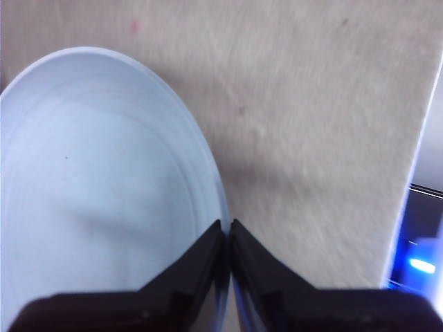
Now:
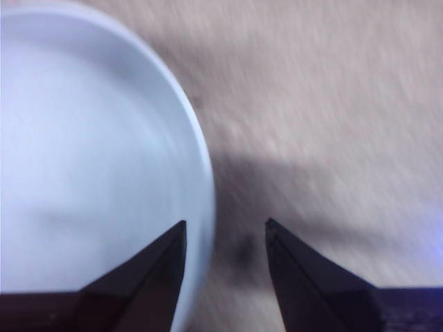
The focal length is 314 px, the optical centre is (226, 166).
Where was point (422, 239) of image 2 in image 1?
[368, 211]
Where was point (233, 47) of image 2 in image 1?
[268, 81]
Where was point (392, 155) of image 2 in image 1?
[356, 158]
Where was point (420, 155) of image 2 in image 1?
[373, 159]
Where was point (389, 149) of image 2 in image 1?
[354, 154]
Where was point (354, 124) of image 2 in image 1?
[335, 136]
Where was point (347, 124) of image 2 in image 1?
[331, 136]
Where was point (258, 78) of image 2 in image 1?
[280, 101]
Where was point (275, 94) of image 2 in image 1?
[289, 112]
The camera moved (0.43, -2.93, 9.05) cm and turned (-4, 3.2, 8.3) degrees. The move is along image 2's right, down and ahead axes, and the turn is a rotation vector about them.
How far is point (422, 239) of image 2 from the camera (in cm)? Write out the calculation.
In image 1: (368, 211)
Lens distortion: small
Without the rotation = (368, 211) rotated by (4, -3.2, -8.3) degrees = (350, 169)
Parallax in x = 350 - 422 = -72 px
Pixels from centre = 350 - 226 = 124 px
Depth = (focal length · move right - pixels from centre · move ahead) / parallax = (314 · 0.43 - 124 · 9.05) / (-72) = (135.02 - 1122.2) / (-72) = -987.18 / (-72) = 13.7 cm
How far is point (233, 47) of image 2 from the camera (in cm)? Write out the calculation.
In image 1: (268, 81)
Lens distortion: small
Without the rotation = (268, 81) rotated by (4, -3.2, -8.3) degrees = (237, 53)
Parallax in y = 53 - 47 = 6 px, too small to triangulate
Depth ≈ 15.5 cm
